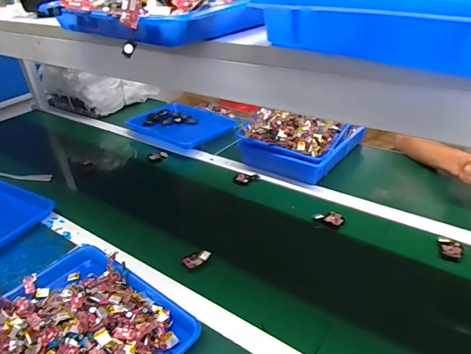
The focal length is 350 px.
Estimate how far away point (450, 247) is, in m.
0.68
